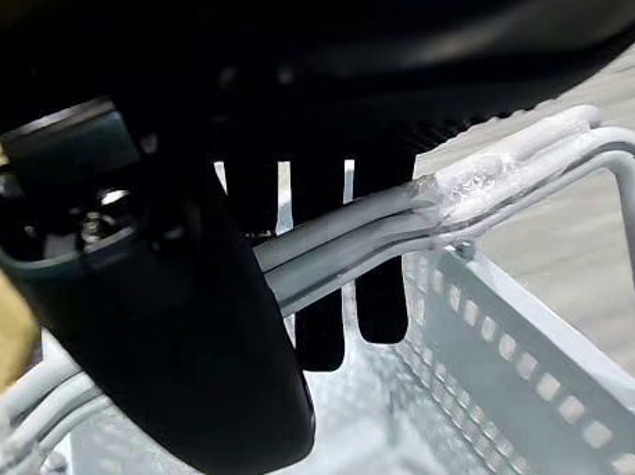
[request] Taking pixel (624, 31) as the reference, how far behind it is pixel (578, 352) in depth?
[reply] about 15 cm
[request] Taking pixel (274, 450) as the reference, how far behind it is pixel (595, 452) in depth?
[reply] about 13 cm
[request] Taking pixel (153, 136) as the reference, how far behind it is pixel (445, 399) in depth?
[reply] about 31 cm
[request] What's the z-distance of pixel (159, 313) from the camera?
[reply] about 6 cm
